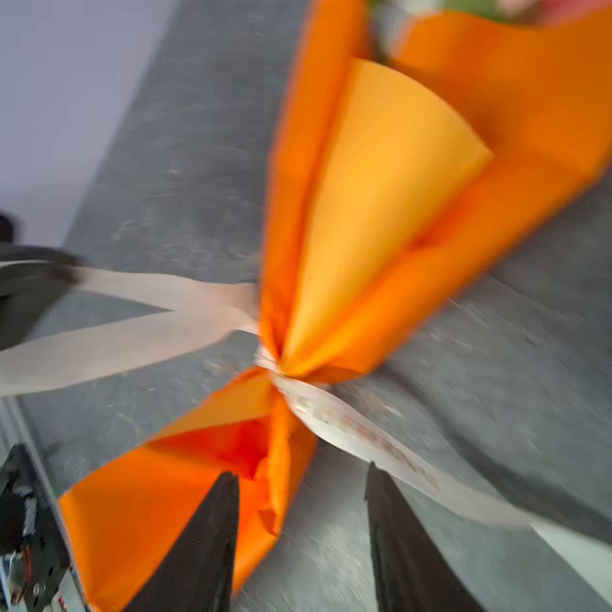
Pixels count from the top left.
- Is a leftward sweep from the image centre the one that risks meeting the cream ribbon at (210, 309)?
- yes
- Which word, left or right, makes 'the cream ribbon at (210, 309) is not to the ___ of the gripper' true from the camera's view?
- right
